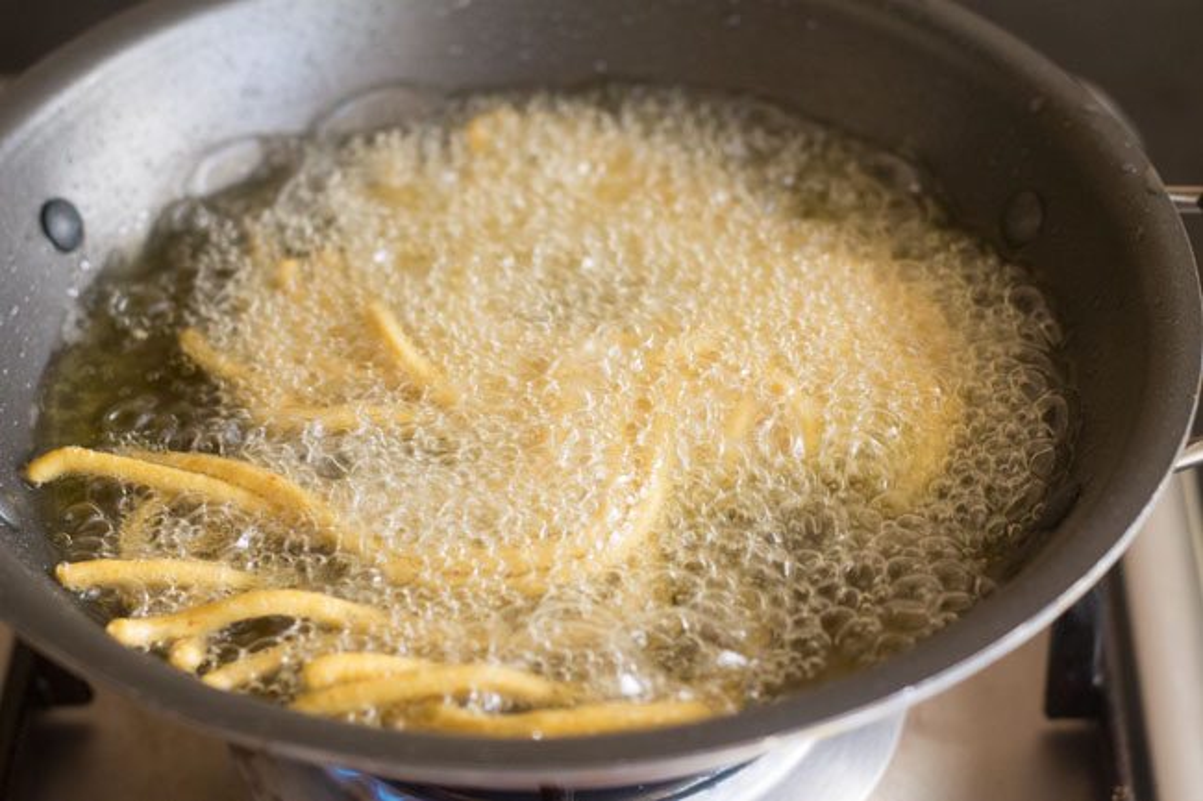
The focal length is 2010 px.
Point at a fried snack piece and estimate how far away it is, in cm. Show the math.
Location: (563, 720)
Edges: (408, 724), (711, 713)
Size in the image = sqrt((711 - 408)**2 + (724 - 713)**2) = 303 px
Real size ~ 7.5 cm
Distance = focal length * real size / size in the image = 2010 * 7.5 / 303 = 49.8 cm
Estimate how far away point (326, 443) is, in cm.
59.3
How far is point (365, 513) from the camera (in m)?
0.57
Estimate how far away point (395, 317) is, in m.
0.63
